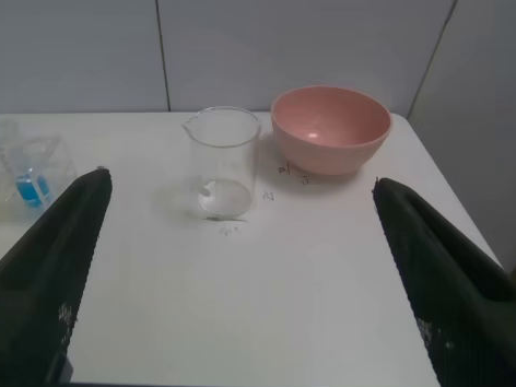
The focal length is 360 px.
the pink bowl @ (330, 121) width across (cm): 14.0
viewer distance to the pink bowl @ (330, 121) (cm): 50.5
